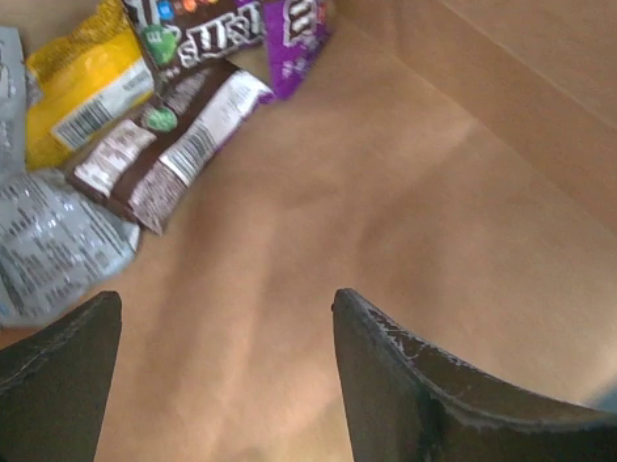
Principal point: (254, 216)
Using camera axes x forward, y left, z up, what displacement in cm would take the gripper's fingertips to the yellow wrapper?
(11.1, 7.8, 9.3)
